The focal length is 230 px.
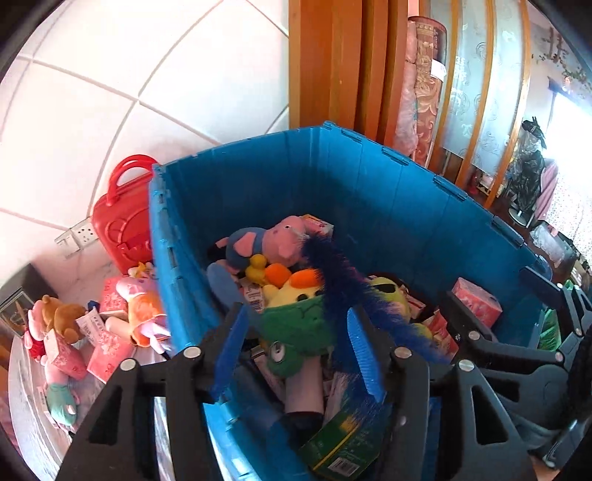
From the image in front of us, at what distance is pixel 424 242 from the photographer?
0.366m

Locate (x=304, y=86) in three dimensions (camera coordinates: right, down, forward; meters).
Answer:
(0.026, -0.429, 0.497)

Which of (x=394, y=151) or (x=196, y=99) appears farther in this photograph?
(x=196, y=99)

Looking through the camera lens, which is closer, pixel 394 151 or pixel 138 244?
pixel 394 151

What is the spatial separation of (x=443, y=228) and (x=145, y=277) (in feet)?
2.065

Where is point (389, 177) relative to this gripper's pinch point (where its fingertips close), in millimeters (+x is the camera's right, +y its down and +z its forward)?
(172, -162, 246)

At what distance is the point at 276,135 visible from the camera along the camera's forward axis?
0.435 m

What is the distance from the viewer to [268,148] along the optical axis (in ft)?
1.450

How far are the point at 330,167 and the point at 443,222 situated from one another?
10.58 inches

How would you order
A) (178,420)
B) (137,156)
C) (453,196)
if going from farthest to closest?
(137,156) > (453,196) > (178,420)

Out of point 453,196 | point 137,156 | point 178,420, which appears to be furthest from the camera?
point 137,156

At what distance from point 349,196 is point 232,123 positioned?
382 millimetres

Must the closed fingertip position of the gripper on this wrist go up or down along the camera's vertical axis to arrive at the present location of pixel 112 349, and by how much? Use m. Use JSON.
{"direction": "down", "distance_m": 0.181}

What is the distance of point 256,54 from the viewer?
1.423 ft

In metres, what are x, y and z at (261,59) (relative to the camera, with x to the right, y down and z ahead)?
(-0.091, -0.506, 0.449)

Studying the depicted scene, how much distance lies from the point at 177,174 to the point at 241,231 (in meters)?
0.176

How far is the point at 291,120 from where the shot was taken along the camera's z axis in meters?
0.599

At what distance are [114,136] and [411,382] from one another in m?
0.679

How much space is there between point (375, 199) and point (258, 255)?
9.90 inches

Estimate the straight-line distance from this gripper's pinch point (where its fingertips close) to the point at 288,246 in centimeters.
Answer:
27.6

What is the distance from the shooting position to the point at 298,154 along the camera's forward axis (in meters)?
0.485

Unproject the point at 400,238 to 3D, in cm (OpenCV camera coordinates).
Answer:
(20.4, -1.8, 40.7)

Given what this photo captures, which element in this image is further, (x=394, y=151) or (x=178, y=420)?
(x=394, y=151)

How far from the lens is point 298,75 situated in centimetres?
47.8

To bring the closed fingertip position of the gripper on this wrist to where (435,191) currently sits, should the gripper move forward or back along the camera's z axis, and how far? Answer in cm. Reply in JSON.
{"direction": "forward", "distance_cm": 18.3}

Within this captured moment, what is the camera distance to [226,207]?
476 mm

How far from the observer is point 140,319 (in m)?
0.351
